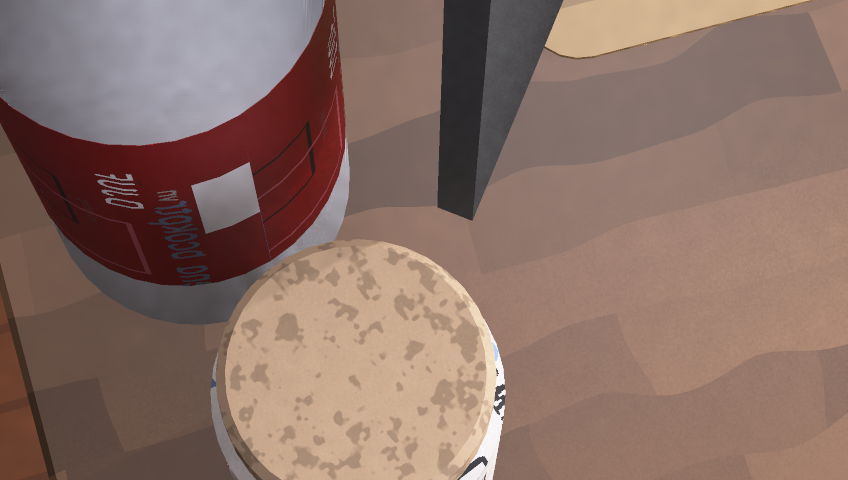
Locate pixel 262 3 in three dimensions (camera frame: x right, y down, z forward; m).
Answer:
(-0.029, -0.042, 0.442)

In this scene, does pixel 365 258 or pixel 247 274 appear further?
pixel 247 274

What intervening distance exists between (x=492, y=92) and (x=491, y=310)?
168 millimetres

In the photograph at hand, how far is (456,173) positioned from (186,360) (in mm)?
144

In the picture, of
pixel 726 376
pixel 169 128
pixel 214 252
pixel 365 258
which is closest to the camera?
pixel 169 128

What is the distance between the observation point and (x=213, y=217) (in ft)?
1.75

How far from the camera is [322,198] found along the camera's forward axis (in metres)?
0.58

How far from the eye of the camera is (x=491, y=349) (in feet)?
1.63

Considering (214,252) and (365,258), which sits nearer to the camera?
(365,258)

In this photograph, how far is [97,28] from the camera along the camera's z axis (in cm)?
43.0

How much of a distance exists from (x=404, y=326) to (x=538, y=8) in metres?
0.07

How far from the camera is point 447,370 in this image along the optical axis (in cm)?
49.5

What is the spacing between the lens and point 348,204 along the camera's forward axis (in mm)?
629

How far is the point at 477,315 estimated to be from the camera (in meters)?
0.50

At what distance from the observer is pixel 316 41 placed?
1.604 ft

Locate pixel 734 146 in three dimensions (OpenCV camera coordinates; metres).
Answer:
(0.079, -0.024, 0.634)

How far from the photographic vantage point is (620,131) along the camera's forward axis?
0.64m

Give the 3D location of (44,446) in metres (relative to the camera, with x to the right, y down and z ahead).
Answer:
(-0.094, 0.051, 0.614)

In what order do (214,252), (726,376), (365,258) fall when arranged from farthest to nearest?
(726,376)
(214,252)
(365,258)

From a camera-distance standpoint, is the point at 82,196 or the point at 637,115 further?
the point at 637,115

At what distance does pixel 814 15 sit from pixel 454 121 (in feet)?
0.67

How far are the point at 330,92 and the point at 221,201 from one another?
33 mm
